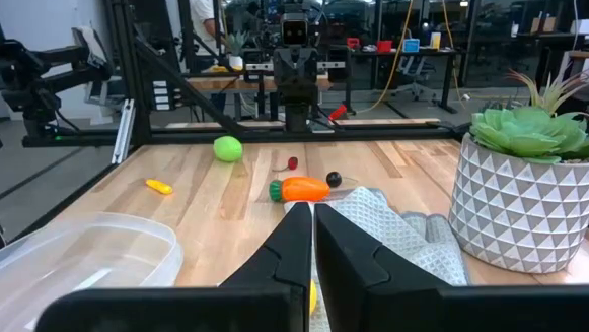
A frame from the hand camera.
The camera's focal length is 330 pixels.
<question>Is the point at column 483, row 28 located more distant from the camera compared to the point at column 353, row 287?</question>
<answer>Yes</answer>
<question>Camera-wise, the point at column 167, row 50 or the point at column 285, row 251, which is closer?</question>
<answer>Pretty sure it's the point at column 285, row 251.</answer>
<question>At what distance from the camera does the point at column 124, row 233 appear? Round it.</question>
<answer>39 cm, roughly.</answer>
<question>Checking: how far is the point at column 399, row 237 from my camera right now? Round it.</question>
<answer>Around 37 cm.</answer>
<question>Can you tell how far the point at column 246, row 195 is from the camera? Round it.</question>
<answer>53 cm.</answer>
